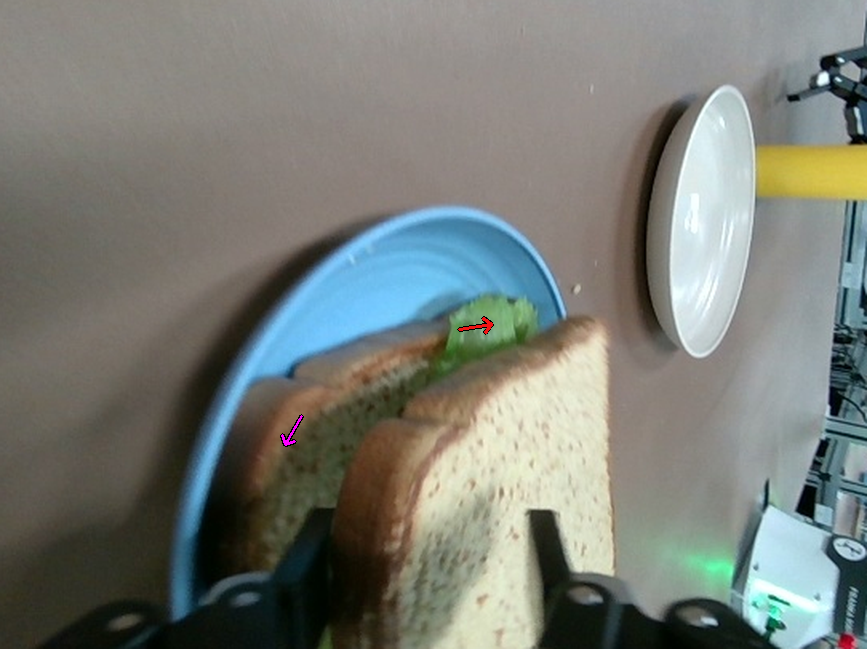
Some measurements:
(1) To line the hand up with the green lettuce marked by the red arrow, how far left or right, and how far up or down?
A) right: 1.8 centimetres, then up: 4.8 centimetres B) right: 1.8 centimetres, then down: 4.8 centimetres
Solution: A
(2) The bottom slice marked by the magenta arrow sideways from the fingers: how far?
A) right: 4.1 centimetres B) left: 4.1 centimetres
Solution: B
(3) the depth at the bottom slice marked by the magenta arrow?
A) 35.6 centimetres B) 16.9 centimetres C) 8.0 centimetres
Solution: B
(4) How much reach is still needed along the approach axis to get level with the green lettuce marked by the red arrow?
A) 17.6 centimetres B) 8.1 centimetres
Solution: B
